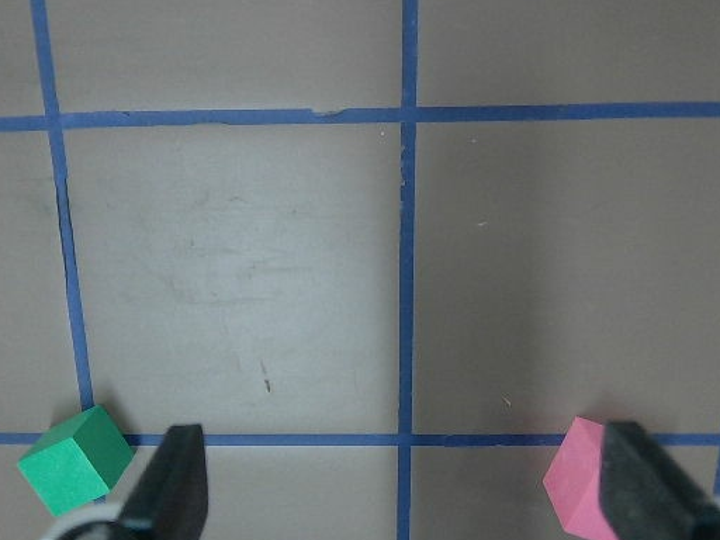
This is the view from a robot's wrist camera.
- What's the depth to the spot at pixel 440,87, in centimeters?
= 43.0
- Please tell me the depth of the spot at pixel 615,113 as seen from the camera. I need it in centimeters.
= 43.1
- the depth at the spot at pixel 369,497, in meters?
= 0.503
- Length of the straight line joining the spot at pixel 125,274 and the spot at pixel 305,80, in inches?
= 7.3
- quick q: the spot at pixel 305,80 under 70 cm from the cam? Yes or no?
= yes
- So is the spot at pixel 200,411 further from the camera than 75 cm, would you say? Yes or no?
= no
